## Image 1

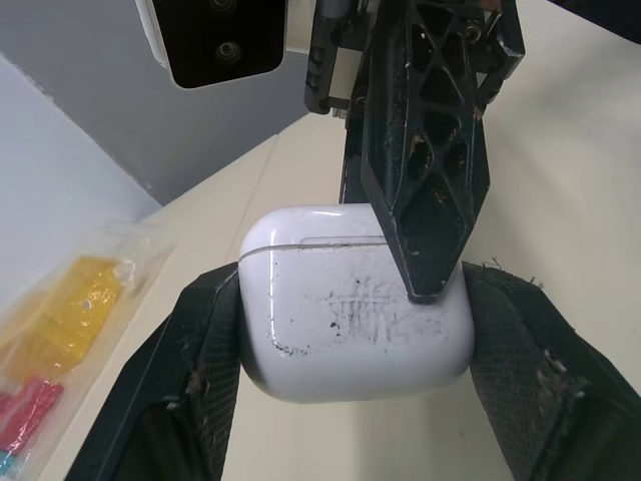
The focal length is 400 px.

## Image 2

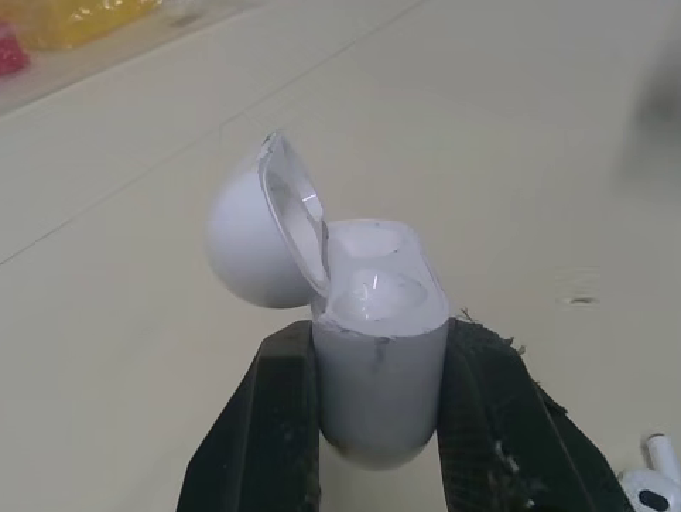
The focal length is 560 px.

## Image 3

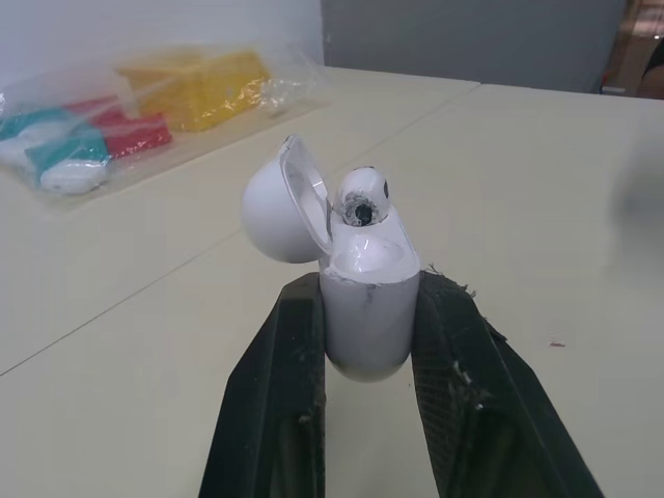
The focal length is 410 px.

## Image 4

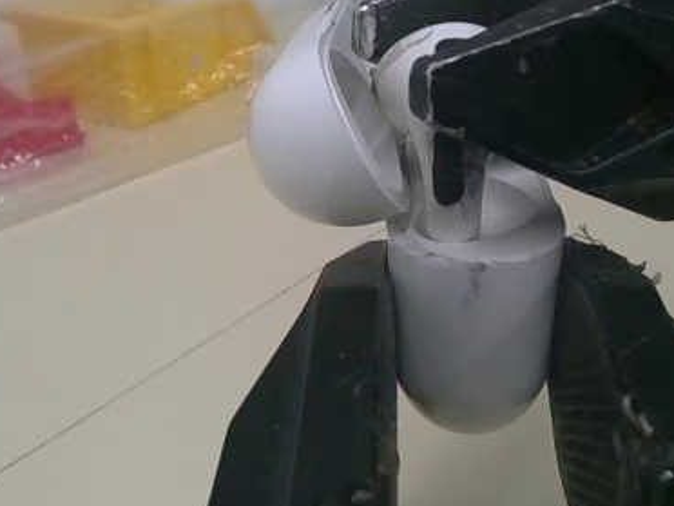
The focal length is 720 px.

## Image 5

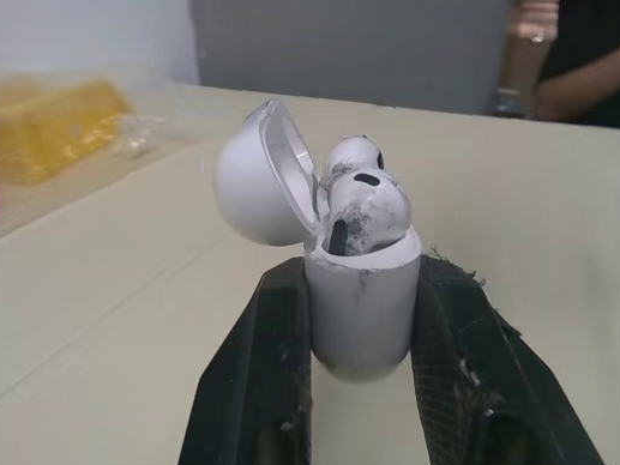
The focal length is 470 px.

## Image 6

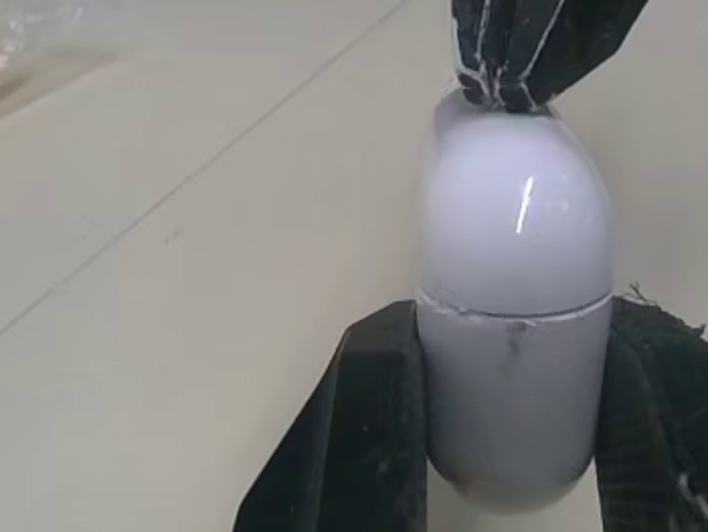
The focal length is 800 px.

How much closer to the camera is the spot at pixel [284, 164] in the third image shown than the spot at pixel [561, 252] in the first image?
10.3 cm.

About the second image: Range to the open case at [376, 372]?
7.6 cm.

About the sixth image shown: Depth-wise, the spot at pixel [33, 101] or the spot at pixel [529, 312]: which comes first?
The spot at pixel [529, 312].

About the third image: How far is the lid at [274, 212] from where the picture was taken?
7.5 cm.

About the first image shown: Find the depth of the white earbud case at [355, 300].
8.0 cm.

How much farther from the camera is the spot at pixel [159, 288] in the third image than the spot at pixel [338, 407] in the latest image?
18.0 cm.

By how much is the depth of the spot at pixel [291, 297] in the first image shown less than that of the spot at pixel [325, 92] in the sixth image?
35.6 cm.

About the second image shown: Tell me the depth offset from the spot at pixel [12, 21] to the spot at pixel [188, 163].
-13.3 cm.

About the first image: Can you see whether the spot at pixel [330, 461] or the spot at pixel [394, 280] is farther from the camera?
The spot at pixel [330, 461].

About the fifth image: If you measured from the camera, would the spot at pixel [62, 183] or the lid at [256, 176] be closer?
The lid at [256, 176].

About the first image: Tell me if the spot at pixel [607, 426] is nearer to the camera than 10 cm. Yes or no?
Yes.

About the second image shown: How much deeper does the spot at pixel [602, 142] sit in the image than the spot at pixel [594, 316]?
9.6 cm.

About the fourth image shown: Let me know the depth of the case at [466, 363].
7.9 cm.

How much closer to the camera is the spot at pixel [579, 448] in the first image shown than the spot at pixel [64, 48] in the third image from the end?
41.1 cm.

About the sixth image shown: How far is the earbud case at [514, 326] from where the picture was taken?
7.2 cm.

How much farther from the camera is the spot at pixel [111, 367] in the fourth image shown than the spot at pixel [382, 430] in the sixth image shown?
21.2 cm.

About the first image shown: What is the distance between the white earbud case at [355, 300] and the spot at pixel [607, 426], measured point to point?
4.6 cm.

